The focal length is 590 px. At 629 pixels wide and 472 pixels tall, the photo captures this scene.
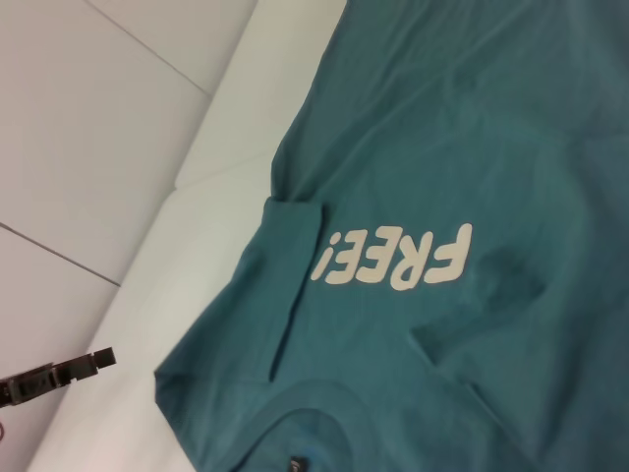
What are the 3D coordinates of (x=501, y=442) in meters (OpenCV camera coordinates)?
(0.097, 0.109, 0.322)

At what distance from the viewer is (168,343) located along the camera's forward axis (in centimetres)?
73.9

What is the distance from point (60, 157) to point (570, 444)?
0.913m

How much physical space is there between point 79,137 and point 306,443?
0.758 m

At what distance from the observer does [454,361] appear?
366 mm

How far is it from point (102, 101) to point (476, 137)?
2.526 feet

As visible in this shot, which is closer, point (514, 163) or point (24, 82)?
point (514, 163)

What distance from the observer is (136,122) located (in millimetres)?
1078

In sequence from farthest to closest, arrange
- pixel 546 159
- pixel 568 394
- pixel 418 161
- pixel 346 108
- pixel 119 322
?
pixel 119 322, pixel 346 108, pixel 418 161, pixel 546 159, pixel 568 394

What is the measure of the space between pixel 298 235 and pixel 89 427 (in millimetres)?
411

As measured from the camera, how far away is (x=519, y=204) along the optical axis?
40.6cm

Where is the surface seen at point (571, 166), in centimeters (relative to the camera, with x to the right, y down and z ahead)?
(16.0, -4.6, 38.1)

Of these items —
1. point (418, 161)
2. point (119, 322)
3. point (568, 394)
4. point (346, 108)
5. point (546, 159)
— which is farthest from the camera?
point (119, 322)

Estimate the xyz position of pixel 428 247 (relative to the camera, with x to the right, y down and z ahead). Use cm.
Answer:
(8.2, 0.6, 45.4)

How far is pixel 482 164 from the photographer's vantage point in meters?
0.456

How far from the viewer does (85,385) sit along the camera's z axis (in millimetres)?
875

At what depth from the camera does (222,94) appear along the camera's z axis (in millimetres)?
1107

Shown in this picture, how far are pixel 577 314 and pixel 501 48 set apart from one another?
286 mm

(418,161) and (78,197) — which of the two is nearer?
(418,161)

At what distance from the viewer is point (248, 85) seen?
1.020m

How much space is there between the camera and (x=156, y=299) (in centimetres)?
84.4

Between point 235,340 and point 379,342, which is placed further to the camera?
point 235,340

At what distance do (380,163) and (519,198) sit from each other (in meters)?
0.178
